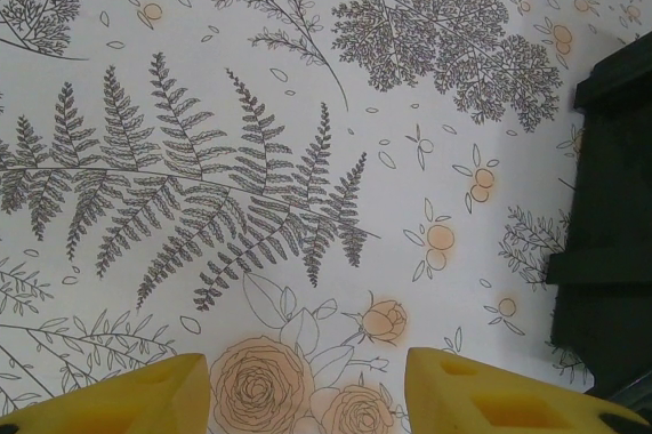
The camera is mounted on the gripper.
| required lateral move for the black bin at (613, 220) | right |
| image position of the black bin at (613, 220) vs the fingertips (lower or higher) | higher |
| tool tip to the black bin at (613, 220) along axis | 4 inches |
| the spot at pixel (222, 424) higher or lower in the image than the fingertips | lower |
